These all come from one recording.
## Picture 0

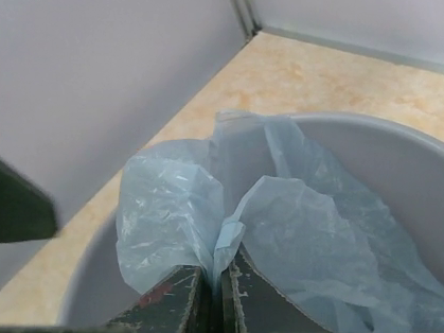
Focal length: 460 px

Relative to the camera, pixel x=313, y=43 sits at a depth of 791 mm.
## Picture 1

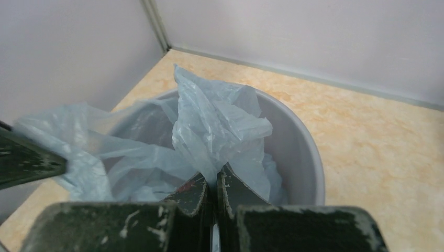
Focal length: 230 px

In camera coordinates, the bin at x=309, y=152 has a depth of 218 mm.
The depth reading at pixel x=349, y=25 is 504 mm.
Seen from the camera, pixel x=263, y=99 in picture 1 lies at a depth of 264 mm.
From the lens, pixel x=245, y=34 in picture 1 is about 661 mm away.
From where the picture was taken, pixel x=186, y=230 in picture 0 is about 126 mm away.
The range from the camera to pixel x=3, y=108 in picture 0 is 635 mm.
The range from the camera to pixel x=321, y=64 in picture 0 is 734 mm.
